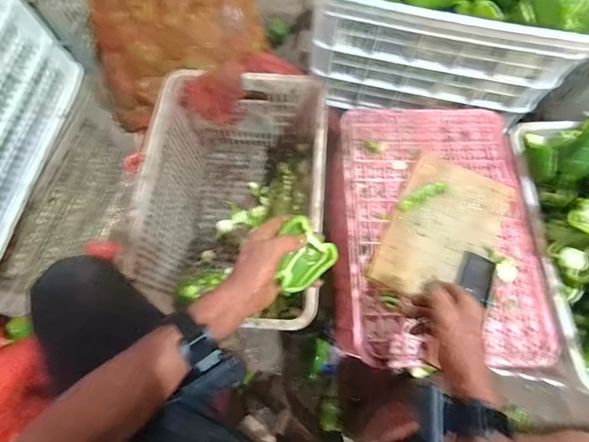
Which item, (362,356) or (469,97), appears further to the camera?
(469,97)

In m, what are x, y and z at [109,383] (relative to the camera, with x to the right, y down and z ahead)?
(-0.181, 0.158, 0.317)

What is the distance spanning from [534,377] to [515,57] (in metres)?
0.646

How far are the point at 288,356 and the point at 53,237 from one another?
0.612m

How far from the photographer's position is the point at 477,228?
61.2cm

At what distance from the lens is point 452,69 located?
0.667 metres

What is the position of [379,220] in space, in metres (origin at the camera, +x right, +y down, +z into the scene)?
(0.165, -0.001, 0.627)

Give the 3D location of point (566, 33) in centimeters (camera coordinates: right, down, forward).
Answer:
(47.1, -32.3, 56.1)

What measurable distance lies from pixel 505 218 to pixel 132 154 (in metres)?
0.917

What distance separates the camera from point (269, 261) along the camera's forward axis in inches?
14.99

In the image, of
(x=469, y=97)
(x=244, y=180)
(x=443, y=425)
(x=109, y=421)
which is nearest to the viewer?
(x=109, y=421)

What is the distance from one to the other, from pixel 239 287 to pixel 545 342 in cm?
54.5

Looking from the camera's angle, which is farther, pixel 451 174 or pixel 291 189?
pixel 291 189

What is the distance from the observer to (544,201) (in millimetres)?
618

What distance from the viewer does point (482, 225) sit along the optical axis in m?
0.615

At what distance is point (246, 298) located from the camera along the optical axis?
0.369 metres

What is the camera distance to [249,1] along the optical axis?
3.324 feet

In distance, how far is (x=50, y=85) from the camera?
2.070 ft

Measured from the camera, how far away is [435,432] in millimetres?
381

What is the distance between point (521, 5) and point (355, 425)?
87.9 cm

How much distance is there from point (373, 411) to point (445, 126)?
25.29 inches

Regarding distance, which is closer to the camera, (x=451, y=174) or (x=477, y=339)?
(x=477, y=339)

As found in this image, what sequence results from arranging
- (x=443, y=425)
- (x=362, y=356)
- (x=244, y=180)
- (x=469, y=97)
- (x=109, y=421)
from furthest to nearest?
(x=244, y=180), (x=469, y=97), (x=362, y=356), (x=443, y=425), (x=109, y=421)
